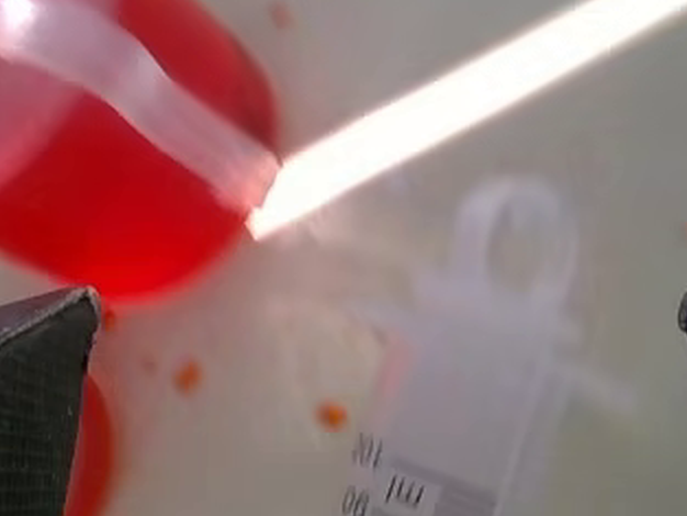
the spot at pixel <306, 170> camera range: 0.235 m
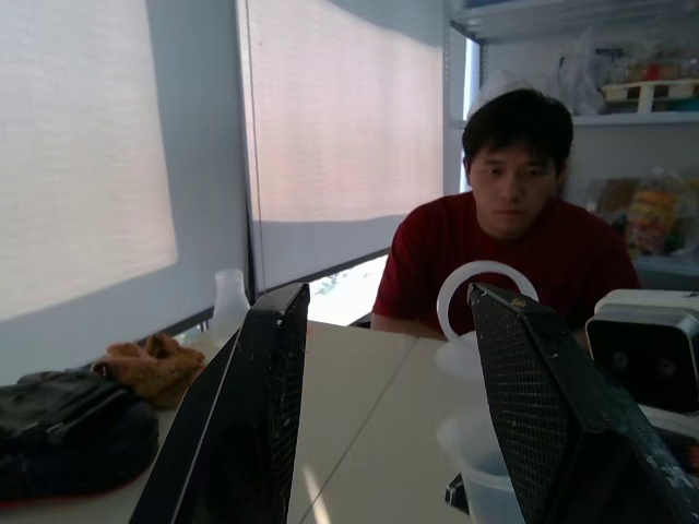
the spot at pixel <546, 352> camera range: 0.069 m
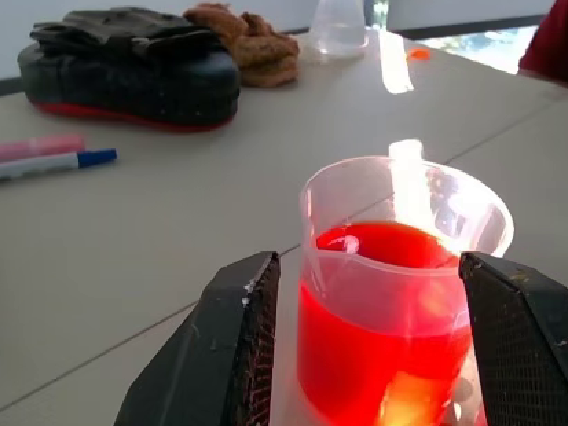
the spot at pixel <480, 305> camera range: 0.091 m
